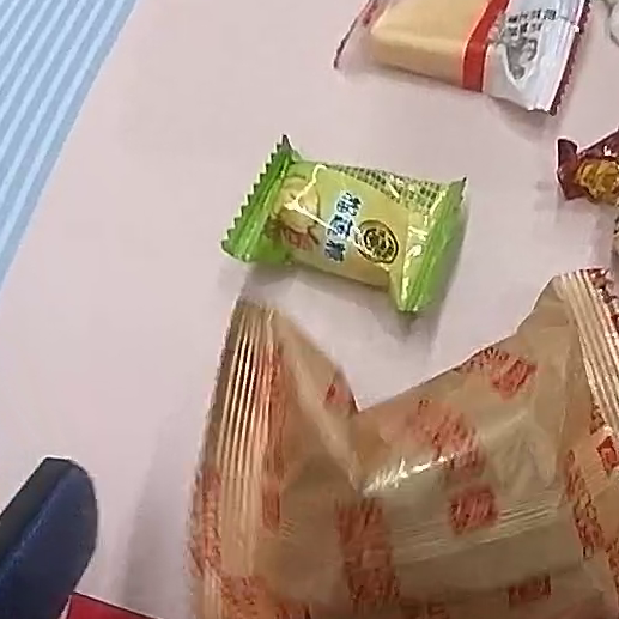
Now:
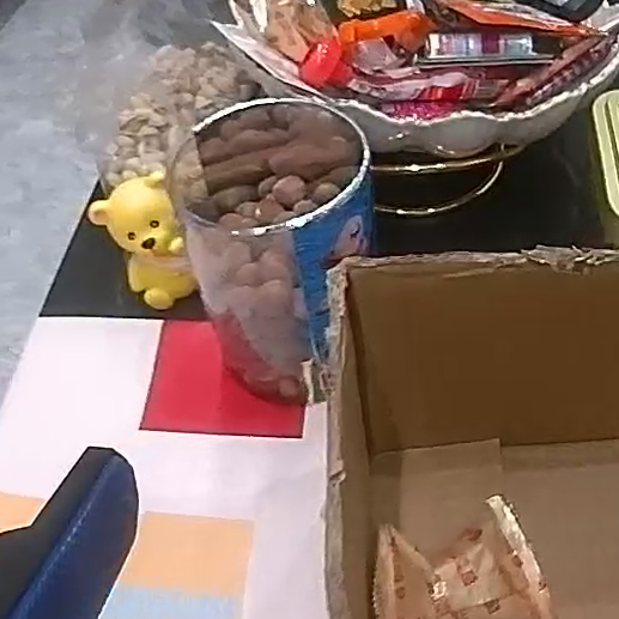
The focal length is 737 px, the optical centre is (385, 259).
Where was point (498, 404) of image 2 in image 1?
out of view
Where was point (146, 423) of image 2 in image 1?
out of view
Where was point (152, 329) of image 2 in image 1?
out of view
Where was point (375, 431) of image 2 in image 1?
out of view
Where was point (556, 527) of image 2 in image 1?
out of view
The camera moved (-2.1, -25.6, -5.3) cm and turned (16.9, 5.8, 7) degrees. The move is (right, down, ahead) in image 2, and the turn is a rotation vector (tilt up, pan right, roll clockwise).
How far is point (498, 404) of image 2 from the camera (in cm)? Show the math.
In image 1: out of view, so can't triangulate
Depth by eye: about 34.1 cm
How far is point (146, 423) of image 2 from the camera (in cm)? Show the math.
In image 1: out of view, so can't triangulate
Depth by eye: about 40.2 cm
